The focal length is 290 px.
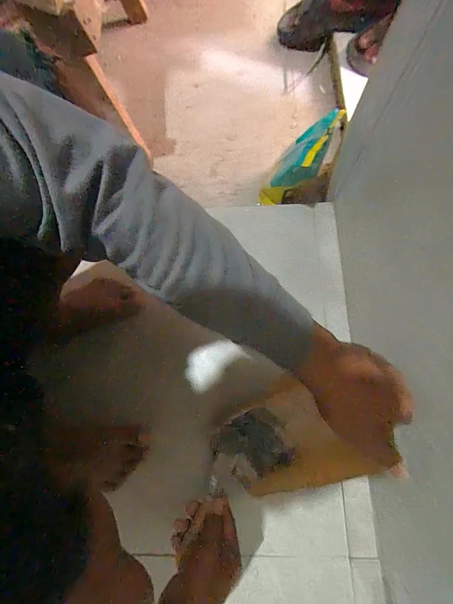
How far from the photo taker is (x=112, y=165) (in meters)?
0.18

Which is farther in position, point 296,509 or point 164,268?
point 296,509

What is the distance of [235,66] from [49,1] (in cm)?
49.1

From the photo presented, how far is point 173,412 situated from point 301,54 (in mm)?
963

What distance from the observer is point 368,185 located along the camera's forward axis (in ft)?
1.60

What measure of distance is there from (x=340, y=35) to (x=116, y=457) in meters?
0.95

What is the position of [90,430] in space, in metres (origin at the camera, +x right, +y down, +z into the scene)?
(-0.216, 0.204, 0.462)

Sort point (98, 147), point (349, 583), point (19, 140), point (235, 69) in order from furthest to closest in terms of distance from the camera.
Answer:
point (235, 69), point (349, 583), point (98, 147), point (19, 140)

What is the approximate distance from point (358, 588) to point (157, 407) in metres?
0.40

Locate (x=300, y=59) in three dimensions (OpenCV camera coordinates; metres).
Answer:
(0.206, -0.674, 0.807)

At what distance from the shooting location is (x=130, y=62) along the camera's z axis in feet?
2.68

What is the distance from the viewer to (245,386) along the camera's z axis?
51.2 cm

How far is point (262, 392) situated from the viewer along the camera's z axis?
50.8 cm

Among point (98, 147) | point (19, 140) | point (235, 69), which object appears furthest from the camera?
point (235, 69)

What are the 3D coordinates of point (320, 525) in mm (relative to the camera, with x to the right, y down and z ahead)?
(145, 345, 449)

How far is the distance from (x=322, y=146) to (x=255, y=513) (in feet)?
1.92

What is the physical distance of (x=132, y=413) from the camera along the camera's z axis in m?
0.49

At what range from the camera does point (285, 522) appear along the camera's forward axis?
0.45m

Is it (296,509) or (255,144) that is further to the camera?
(255,144)

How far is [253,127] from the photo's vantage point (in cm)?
70.2

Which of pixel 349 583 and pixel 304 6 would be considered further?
pixel 304 6

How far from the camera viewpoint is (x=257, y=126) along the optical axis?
688 mm

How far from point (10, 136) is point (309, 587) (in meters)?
0.63
